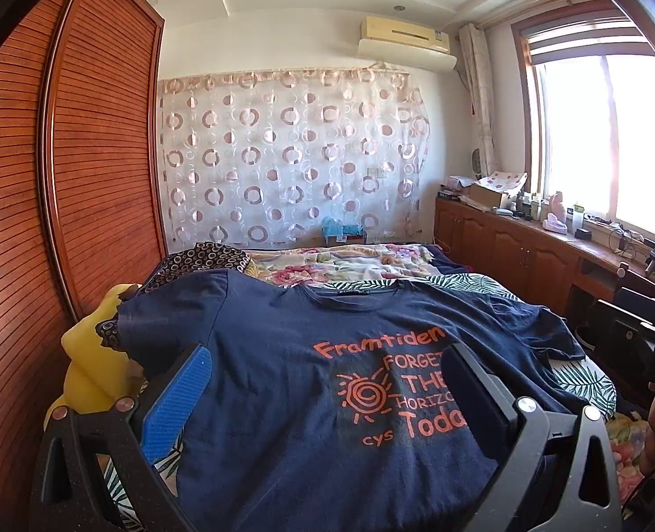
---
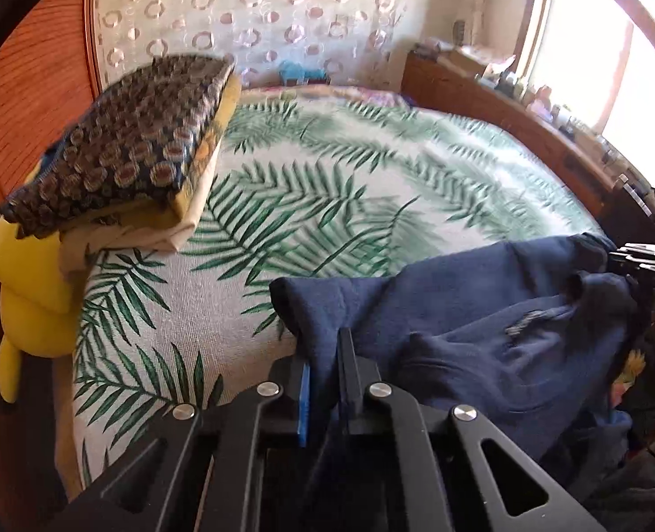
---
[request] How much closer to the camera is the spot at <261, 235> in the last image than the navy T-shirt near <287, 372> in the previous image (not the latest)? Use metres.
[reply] 0.11
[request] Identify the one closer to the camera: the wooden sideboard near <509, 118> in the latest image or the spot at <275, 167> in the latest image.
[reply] spot at <275, 167> in the latest image
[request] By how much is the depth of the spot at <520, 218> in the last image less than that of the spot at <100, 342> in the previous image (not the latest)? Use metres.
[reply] 0.11
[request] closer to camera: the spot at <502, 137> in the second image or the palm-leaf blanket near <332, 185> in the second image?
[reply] palm-leaf blanket near <332, 185> in the second image
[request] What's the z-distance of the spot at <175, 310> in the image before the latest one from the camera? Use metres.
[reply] 0.32
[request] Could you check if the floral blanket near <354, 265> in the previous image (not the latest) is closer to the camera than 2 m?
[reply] Yes.
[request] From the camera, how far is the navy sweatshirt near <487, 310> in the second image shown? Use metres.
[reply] 0.15
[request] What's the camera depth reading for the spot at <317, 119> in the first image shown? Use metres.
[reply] 1.89
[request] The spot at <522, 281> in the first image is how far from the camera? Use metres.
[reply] 1.31
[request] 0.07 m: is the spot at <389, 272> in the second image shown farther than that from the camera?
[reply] Yes.
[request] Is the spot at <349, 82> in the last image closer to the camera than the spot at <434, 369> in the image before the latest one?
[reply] No.
